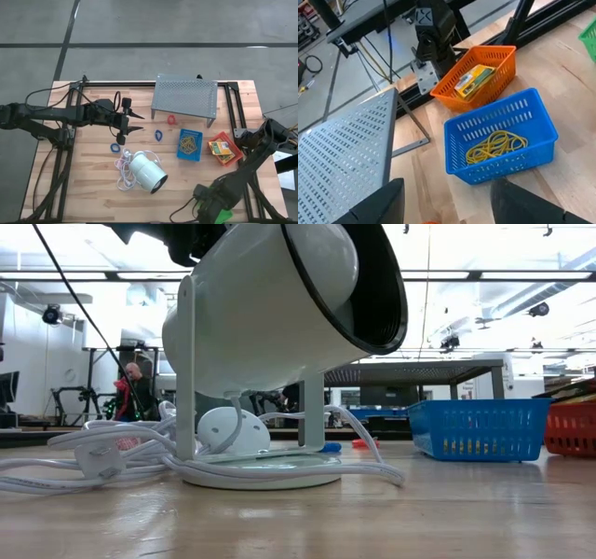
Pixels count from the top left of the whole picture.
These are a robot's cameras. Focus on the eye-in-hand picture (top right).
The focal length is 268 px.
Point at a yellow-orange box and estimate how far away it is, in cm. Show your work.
Location: (471, 76)
Endpoints: (458, 94), (489, 66)
Size in the image = sqrt((489 - 458)**2 + (94 - 66)**2) = 42 px
True size ~ 7.7 cm
Depth = focal length * true size / size in the image = 268 * 7.7 / 42 = 49.1 cm
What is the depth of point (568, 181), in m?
0.34
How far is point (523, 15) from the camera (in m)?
0.54
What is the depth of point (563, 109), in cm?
41.7
